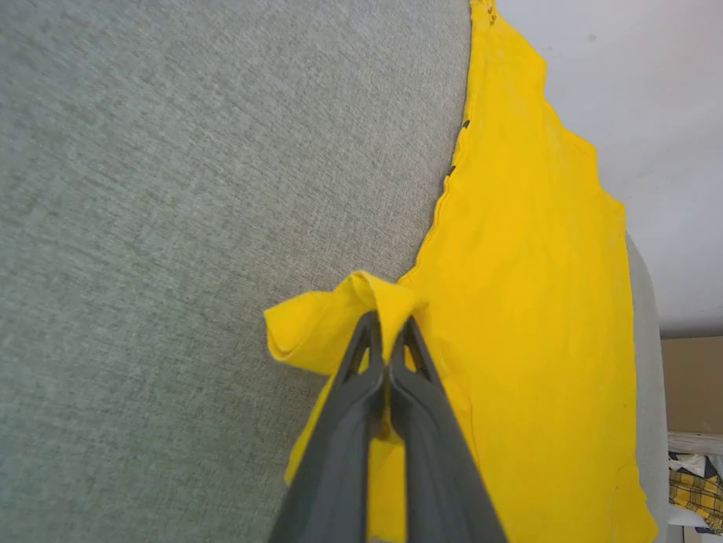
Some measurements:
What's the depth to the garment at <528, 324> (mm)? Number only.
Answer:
246
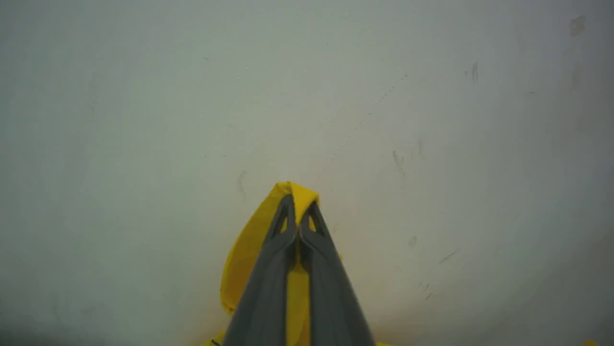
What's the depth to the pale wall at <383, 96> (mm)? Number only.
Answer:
196
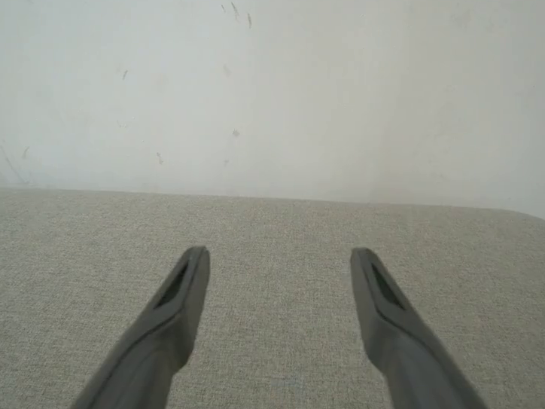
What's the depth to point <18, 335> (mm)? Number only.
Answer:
265
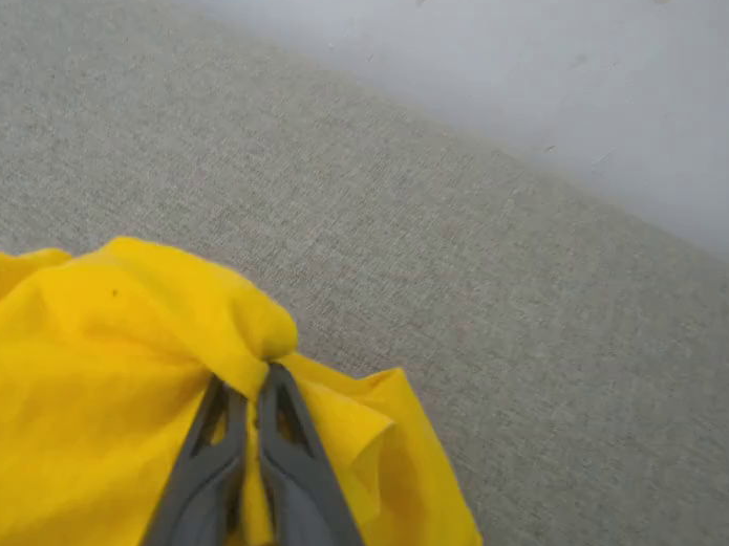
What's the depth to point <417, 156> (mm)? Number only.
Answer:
272
